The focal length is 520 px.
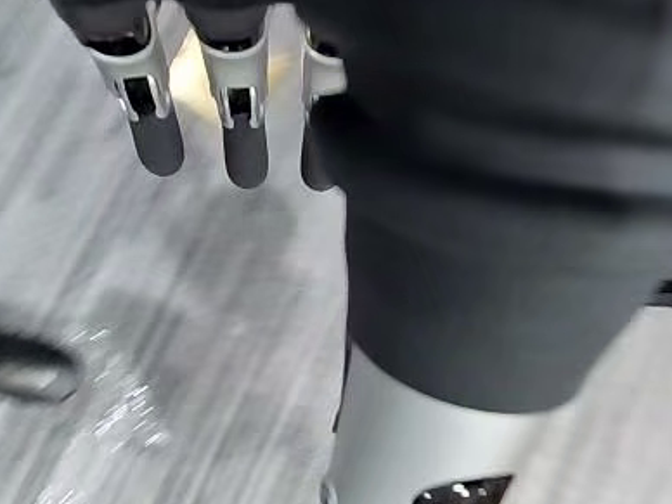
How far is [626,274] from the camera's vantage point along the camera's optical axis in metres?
0.066

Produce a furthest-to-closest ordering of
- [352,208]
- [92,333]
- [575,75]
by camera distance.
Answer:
[92,333] > [352,208] > [575,75]

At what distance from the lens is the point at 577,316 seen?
0.072m

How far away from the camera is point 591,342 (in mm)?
80

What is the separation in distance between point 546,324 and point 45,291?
0.635m

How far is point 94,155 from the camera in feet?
2.045

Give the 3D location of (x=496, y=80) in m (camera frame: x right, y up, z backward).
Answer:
(0.016, 0.017, -0.055)

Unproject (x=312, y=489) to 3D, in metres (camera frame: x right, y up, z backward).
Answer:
(-0.030, -0.302, -0.632)

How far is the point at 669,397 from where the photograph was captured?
2.400ft

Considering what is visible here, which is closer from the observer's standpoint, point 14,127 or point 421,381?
point 421,381

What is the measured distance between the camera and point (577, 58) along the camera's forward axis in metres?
0.052

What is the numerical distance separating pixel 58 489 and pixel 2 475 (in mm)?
62

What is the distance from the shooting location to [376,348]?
87 mm

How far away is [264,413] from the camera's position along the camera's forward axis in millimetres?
627

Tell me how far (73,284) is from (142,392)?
0.150 meters

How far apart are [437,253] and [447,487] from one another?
6.2 centimetres

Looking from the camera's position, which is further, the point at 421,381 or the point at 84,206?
the point at 84,206

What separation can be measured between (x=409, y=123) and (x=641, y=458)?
0.833 meters

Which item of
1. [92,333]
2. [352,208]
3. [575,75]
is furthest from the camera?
[92,333]

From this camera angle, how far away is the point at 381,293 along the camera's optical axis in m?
0.079

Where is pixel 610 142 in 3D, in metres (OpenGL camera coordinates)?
(0.028, 0.011, -0.057)

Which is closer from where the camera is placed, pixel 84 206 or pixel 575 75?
pixel 575 75

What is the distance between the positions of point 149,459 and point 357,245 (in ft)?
1.998
